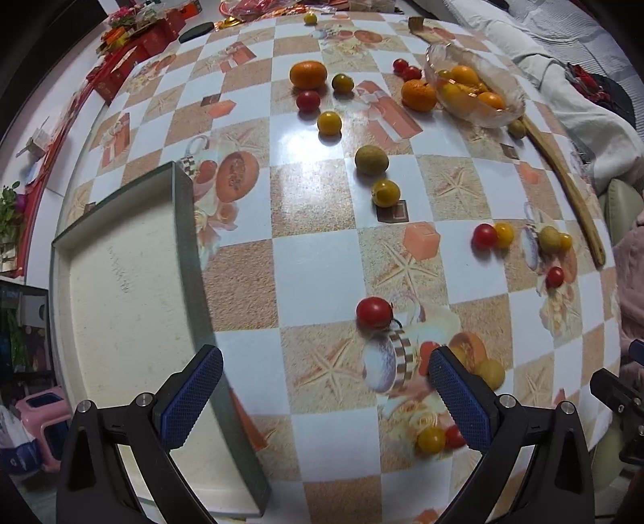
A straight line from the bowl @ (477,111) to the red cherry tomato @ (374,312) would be twenty-one centimetres long.
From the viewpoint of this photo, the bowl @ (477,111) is sixteen centimetres away.
